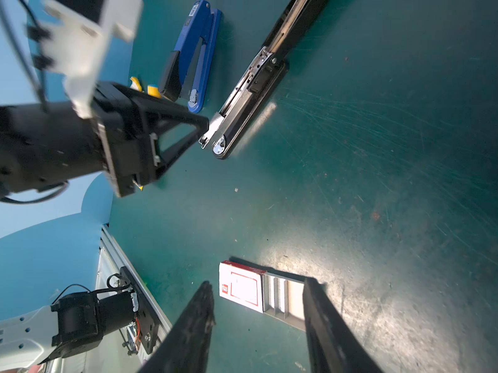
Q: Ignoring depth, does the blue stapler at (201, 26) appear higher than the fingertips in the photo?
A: Yes
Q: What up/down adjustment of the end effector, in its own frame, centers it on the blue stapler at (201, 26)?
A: 12.8 cm up
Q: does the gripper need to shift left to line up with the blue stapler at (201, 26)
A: Yes
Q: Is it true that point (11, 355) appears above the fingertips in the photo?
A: No
